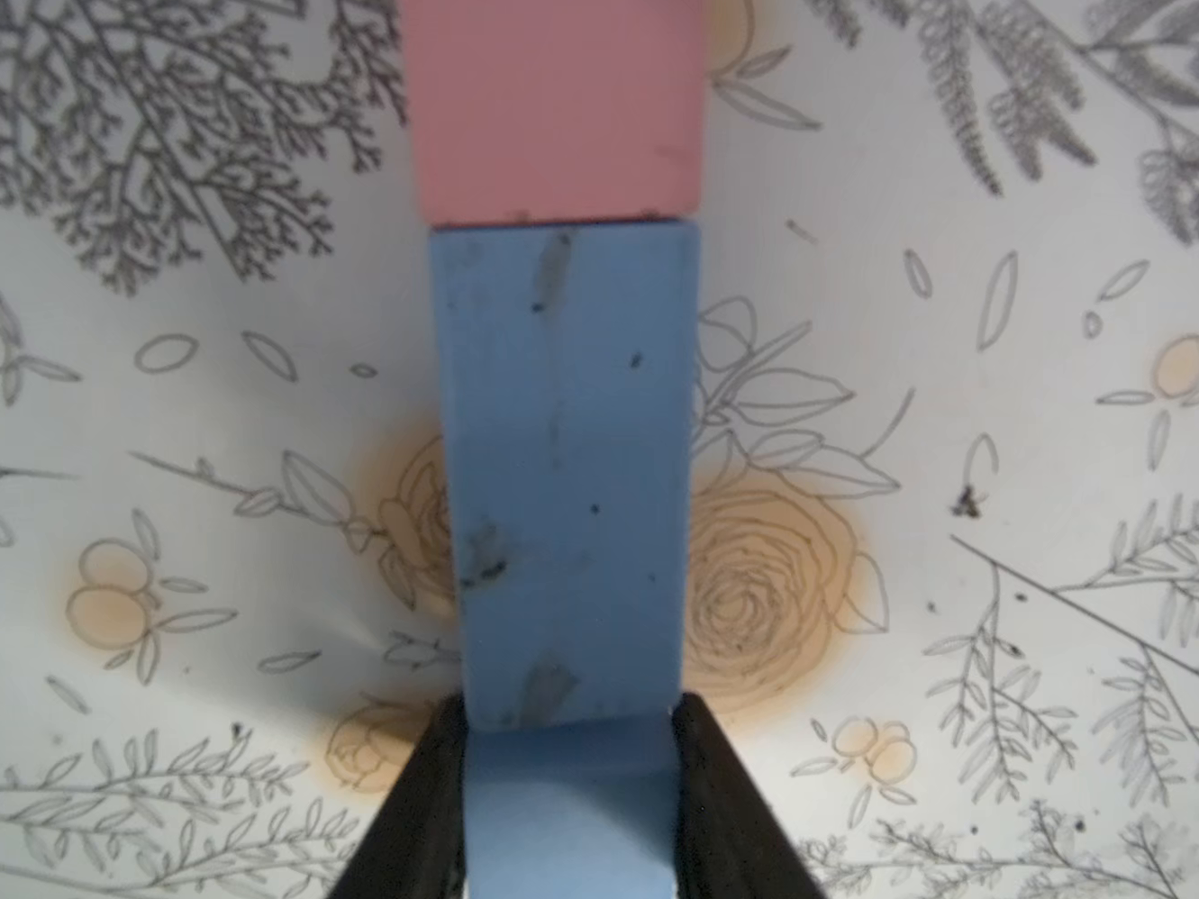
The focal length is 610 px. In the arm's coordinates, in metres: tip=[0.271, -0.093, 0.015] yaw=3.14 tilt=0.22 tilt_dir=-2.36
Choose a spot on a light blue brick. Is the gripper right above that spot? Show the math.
Light blue brick: at (567, 449)
Spot straight below the gripper: (562, 720)
Offset right in the picture: about -0.001 m
Offset up in the picture: about 0.049 m
Picture right, in the arm's axes = (cos(yaw), sin(yaw)) = (cos(3.14), sin(3.14)) = (-1.000, 0.002)
Picture up, in the arm's axes = (-sin(yaw), cos(yaw)) = (-0.002, -1.000)
Move = offset right * picture right + offset up * picture up = -0.001 * (-1.000, 0.002) + 0.049 * (-0.002, -1.000) = (0.001, -0.049) m
Goal = tip + move = (0.271, -0.093) + (0.001, -0.049) = (0.272, -0.142) m
Distance to move = sqrt(0.001^2 + (-0.049)^2) = 0.049 m
Lined up (within 0.02 m)? 0.049 >= 0.02, so no
